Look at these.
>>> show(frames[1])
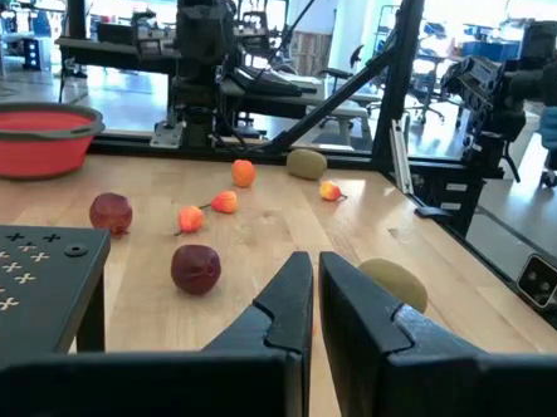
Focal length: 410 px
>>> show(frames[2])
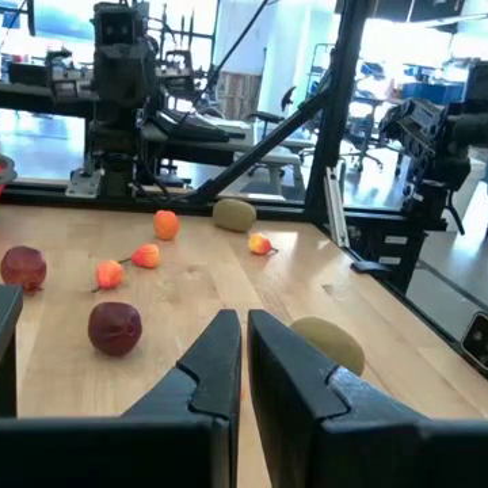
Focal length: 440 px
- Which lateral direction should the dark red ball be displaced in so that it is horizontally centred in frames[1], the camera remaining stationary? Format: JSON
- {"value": "right"}
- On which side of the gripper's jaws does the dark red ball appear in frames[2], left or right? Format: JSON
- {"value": "left"}
